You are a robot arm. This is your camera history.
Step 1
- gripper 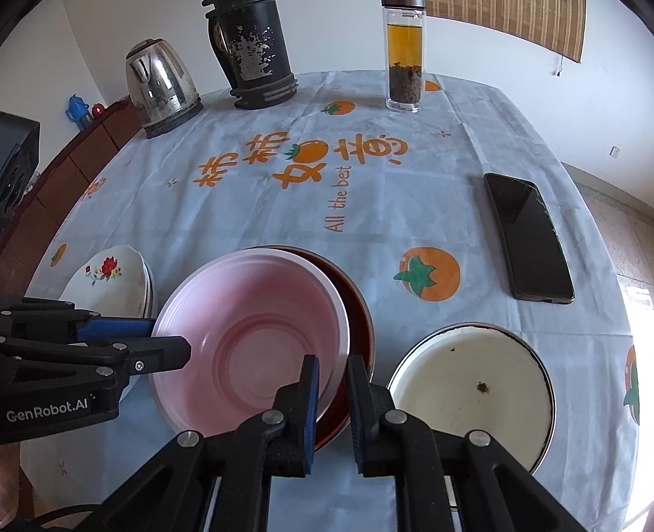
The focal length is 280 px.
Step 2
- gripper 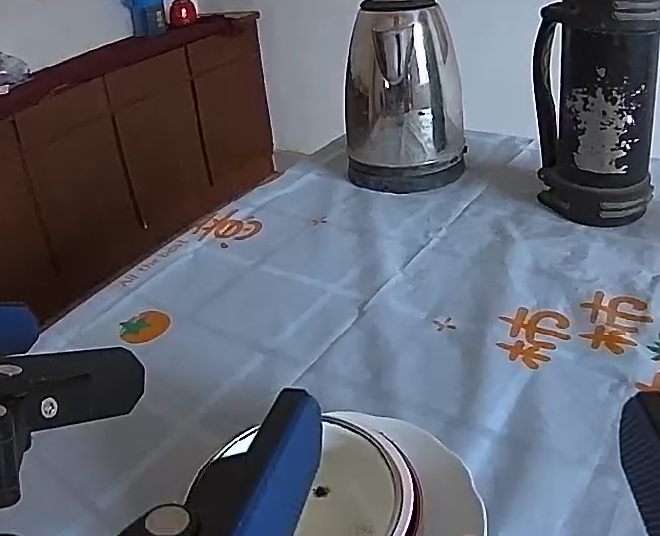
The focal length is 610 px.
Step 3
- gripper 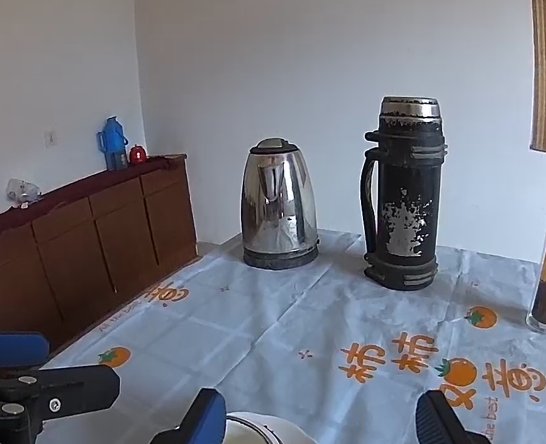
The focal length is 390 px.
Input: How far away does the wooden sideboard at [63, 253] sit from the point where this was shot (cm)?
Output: 196
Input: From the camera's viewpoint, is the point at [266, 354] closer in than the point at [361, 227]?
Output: Yes.
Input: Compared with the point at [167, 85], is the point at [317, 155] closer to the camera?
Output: Yes.
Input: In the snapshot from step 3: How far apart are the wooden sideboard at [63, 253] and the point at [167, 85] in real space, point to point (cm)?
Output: 138
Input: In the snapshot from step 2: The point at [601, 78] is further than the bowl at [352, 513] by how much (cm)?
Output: 21
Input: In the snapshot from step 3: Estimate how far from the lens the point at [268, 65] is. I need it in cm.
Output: 215
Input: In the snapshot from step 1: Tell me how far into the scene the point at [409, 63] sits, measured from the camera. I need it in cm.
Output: 32
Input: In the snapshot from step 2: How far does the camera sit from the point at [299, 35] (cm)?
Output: 250
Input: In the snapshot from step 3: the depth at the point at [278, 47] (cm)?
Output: 207
